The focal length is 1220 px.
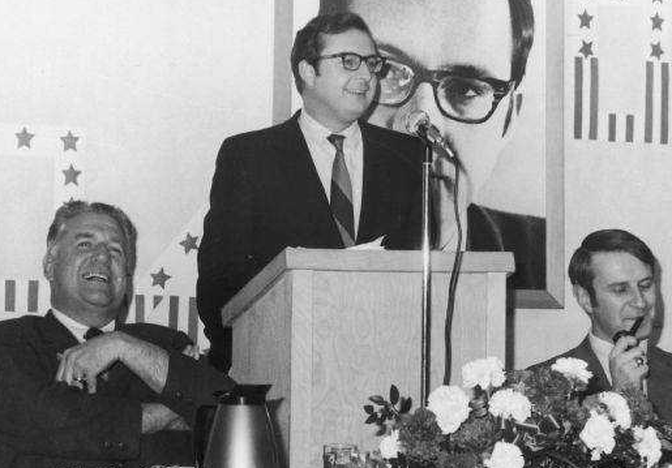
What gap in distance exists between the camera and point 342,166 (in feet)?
15.5

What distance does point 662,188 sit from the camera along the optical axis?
5.06 meters

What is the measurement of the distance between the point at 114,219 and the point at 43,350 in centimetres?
55

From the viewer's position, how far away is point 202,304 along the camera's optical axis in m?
4.46

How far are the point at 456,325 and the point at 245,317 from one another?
3.71 feet

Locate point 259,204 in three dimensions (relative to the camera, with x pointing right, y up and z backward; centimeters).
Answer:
(-29, 11, -461)

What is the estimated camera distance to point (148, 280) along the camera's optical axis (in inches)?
175

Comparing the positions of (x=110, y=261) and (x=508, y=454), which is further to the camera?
(x=110, y=261)

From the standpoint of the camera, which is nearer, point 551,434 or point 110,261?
point 551,434

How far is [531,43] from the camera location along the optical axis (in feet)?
16.2

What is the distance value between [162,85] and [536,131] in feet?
4.92

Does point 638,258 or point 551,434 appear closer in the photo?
point 551,434

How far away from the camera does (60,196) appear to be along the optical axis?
438 cm

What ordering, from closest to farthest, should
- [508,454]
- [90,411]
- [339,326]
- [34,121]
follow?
1. [508,454]
2. [339,326]
3. [90,411]
4. [34,121]

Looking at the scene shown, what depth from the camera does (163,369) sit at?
3845 millimetres

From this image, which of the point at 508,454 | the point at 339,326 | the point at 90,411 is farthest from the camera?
the point at 90,411

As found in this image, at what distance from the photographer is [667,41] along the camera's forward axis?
5119 millimetres

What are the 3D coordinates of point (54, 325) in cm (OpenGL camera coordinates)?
(-94, -30, -407)

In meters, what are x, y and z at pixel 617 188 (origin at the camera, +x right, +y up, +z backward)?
(1.16, 0.19, -5.00)

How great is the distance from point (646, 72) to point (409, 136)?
1096mm

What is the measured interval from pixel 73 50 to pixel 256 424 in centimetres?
280

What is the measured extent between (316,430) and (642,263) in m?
2.23

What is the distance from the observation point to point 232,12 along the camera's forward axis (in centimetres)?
464
